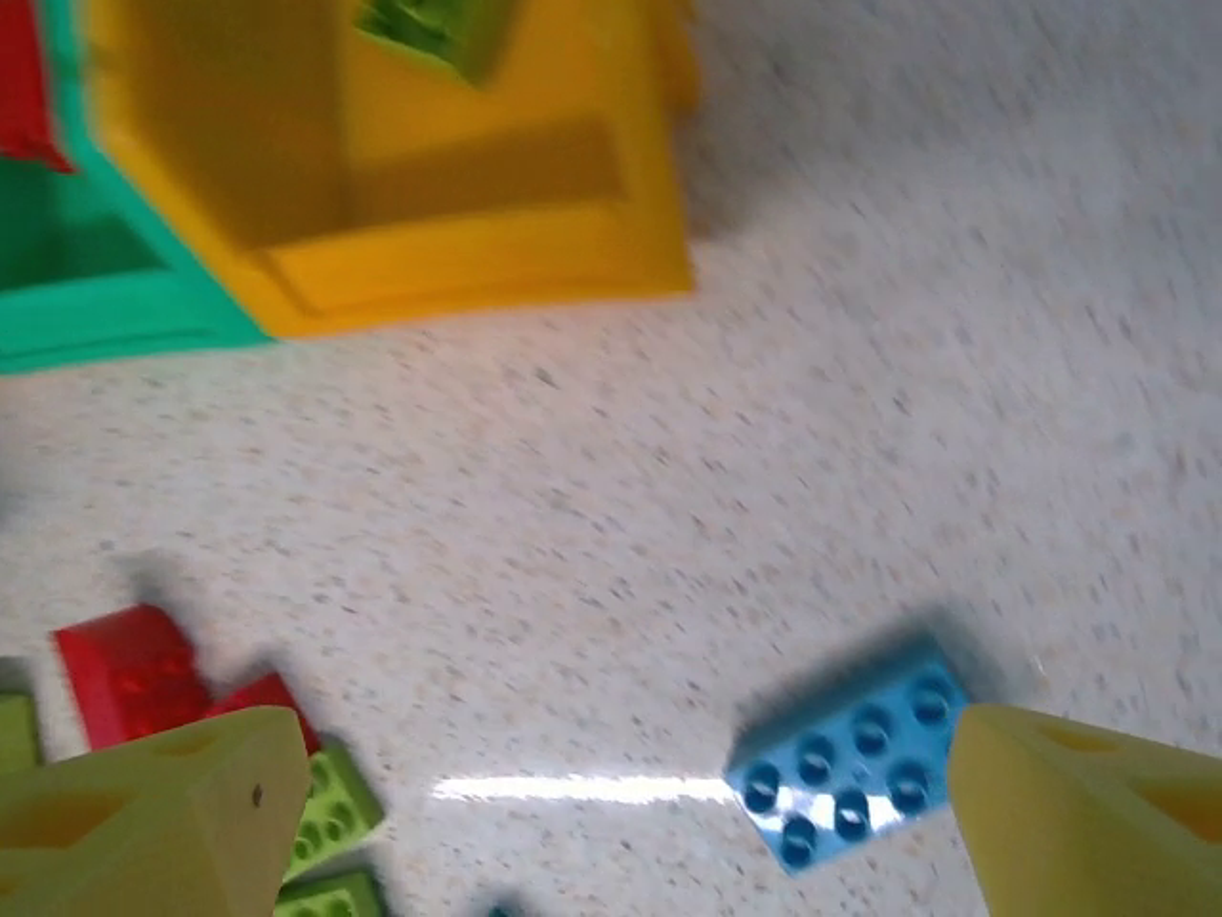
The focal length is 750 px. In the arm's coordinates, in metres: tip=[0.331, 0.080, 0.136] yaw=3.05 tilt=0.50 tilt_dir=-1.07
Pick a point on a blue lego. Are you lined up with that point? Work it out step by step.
Blue lego: at (846, 768)
Going straight down, the gripper lands at: (749, 570)
Gap right in the image: about 0.026 m
Gap up in the image: about -0.046 m
Image right, in the arm's axes = (cos(yaw), sin(yaw)) = (cos(3.05), sin(3.05)) = (-0.996, 0.091)
Image up, in the arm's axes = (-sin(yaw), cos(yaw)) = (-0.091, -0.996)
Move = gap right * image right + gap up * image up = 0.026 * (-0.996, 0.091) + (-0.046) * (-0.091, -0.996) = (-0.022, 0.048) m
Goal = tip + move = (0.331, 0.080) + (-0.022, 0.048) = (0.309, 0.128) m
Length of the move = sqrt((-0.022)^2 + 0.048^2) = 0.053 m
Lined up (within 0.02 m)? 0.053 >= 0.02, so no
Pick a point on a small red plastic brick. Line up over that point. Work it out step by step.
Small red plastic brick: at (128, 660)
Going straight down, the gripper lands at: (749, 570)
Gap right in the image: about -0.204 m
Gap up in the image: about -0.037 m
Image right, in the arm's axes = (cos(yaw), sin(yaw)) = (cos(3.05), sin(3.05)) = (-0.996, 0.091)
Image up, in the arm's axes = (-sin(yaw), cos(yaw)) = (-0.091, -0.996)
Move = gap right * image right + gap up * image up = -0.204 * (-0.996, 0.091) + (-0.037) * (-0.091, -0.996) = (0.207, 0.018) m
Goal = tip + move = (0.331, 0.080) + (0.207, 0.018) = (0.538, 0.098) m
Length of the move = sqrt(0.207^2 + 0.018^2) = 0.208 m
Already lined up (within 0.02 m)? 0.208 >= 0.02, so no
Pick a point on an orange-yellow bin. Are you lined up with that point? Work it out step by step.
Orange-yellow bin: at (354, 190)
Going straight down, the gripper lands at: (749, 570)
Gap right in the image: about -0.119 m
Gap up in the image: about 0.114 m
Image right, in the arm's axes = (cos(yaw), sin(yaw)) = (cos(3.05), sin(3.05)) = (-0.996, 0.091)
Image up, in the arm's axes = (-sin(yaw), cos(yaw)) = (-0.091, -0.996)
Move = gap right * image right + gap up * image up = -0.119 * (-0.996, 0.091) + 0.114 * (-0.091, -0.996) = (0.108, -0.124) m
Goal = tip + move = (0.331, 0.080) + (0.108, -0.124) = (0.439, -0.044) m
Length of the move = sqrt(0.108^2 + (-0.124)^2) = 0.164 m
Lined up (within 0.02 m)? 0.164 >= 0.02, so no
